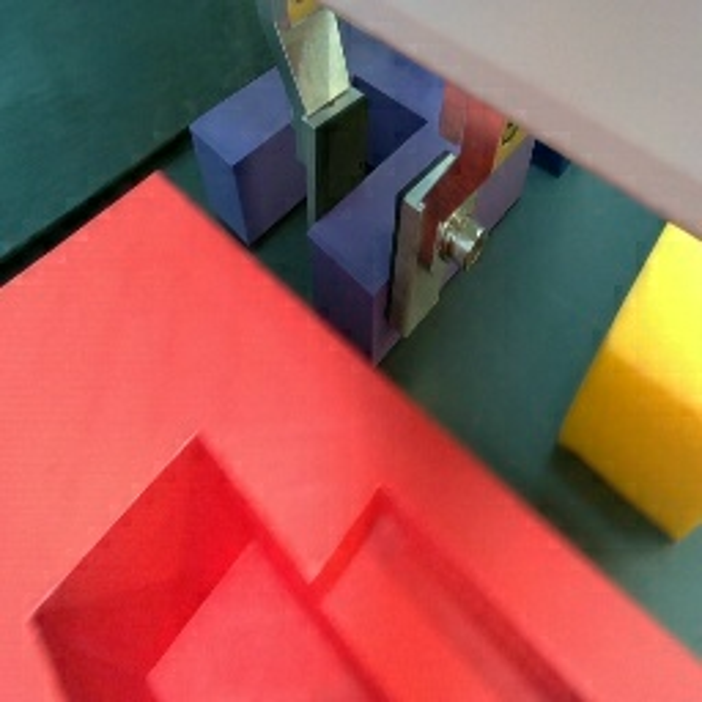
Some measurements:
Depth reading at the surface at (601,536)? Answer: It's about 12.1 cm away.
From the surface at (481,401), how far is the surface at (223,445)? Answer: Around 9.4 cm, point to point.
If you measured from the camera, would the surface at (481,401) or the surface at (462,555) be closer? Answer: The surface at (462,555) is closer to the camera.
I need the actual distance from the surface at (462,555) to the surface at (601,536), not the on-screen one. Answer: About 7.7 cm.
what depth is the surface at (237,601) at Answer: Roughly 11.1 cm.
